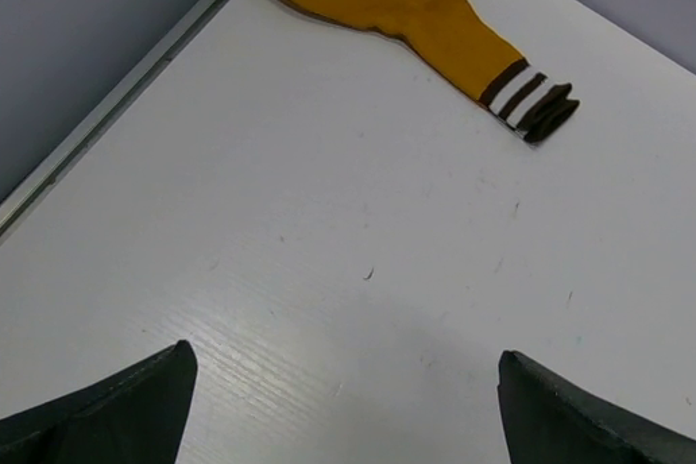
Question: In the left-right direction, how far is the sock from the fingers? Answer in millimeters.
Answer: right 47 millimeters

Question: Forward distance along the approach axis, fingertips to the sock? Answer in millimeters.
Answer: 426 millimeters

